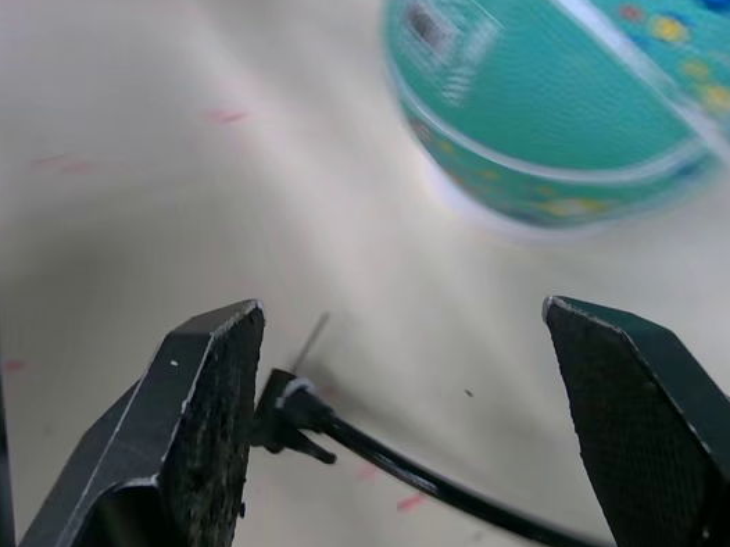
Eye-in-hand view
Prompt: Depth reading at the spot at (x=485, y=79) in cm? Just the number.
Response: 19.8

Prompt: What is the distance between the camera and the spot at (x=410, y=481) in cm? Just the number.
Response: 19.6

Prompt: Checking: how far is the spot at (x=480, y=104) from my camera right now in cm? Just the number.
Response: 20.2

Prompt: Find the real distance, not the image one, between the spot at (x=615, y=394) and the spot at (x=167, y=350). [cm] Just the number.
Response: 6.2

